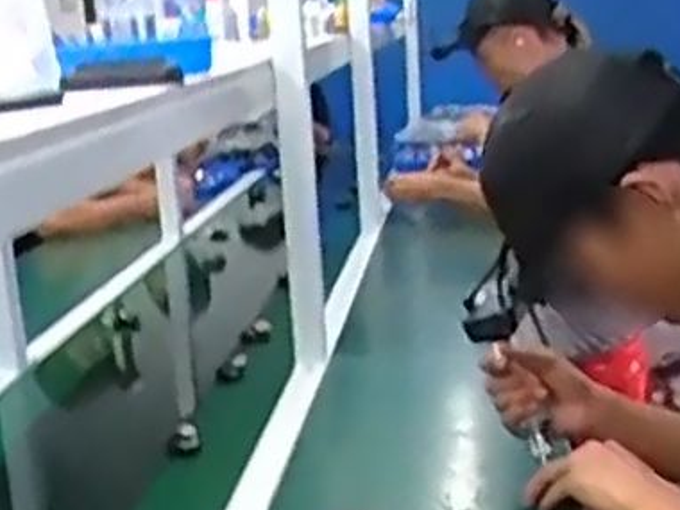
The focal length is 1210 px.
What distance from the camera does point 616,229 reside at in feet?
3.45

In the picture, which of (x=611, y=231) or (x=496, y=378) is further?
(x=496, y=378)

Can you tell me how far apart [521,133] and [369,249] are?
1.58 m

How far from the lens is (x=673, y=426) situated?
125.2 cm

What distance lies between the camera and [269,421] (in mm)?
1569

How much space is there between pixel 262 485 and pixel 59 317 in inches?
62.05

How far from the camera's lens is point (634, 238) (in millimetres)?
1059

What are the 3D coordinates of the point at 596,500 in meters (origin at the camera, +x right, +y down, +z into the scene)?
(0.224, 0.215, 1.078)

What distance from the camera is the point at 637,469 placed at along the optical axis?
1076 mm

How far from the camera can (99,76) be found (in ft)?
3.66

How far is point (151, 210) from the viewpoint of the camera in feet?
9.15

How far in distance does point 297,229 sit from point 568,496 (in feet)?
2.13

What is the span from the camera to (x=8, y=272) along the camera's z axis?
1745 millimetres

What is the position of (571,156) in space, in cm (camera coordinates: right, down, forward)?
(18.7, -7.9, 102.0)

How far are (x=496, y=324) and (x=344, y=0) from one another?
5.384 ft

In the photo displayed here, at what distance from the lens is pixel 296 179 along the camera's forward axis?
1.64 m

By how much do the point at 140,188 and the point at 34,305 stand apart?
1.236ft

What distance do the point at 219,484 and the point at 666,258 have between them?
567 mm

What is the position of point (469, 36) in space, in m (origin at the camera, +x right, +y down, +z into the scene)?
(0.298, -0.507, 2.909)
